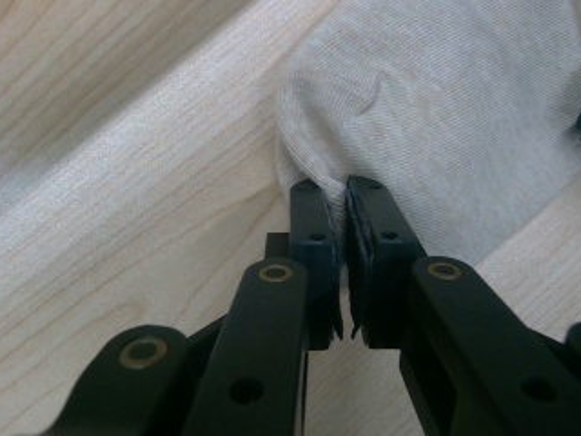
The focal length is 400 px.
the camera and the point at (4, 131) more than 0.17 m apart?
No.
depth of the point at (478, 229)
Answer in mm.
105 mm.
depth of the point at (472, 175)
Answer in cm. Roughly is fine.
11 cm.
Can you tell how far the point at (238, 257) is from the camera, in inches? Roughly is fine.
4 in.
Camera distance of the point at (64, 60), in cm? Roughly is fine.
11 cm.
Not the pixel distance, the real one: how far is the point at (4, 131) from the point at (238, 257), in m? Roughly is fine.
0.07 m.
